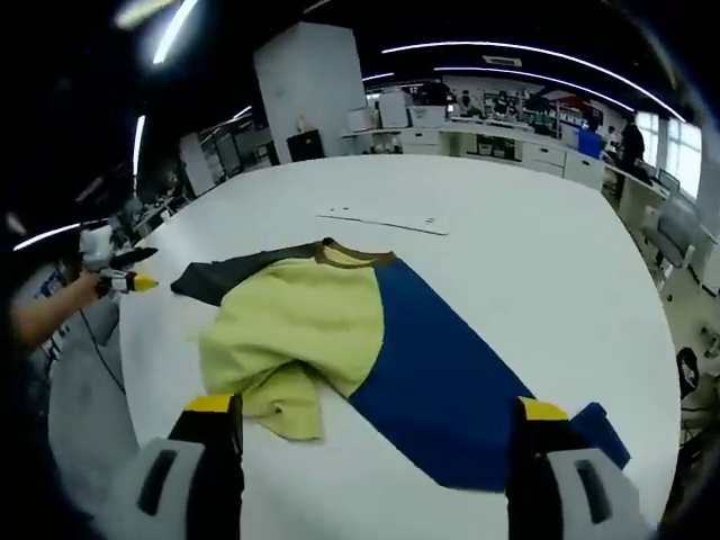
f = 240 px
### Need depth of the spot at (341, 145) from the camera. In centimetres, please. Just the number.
245.8

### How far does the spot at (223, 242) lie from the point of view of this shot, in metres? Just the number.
0.534

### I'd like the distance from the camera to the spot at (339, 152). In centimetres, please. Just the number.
248.8

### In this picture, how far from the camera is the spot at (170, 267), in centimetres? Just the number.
51.5

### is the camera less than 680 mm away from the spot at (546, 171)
no

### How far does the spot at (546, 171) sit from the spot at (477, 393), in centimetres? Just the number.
214.9

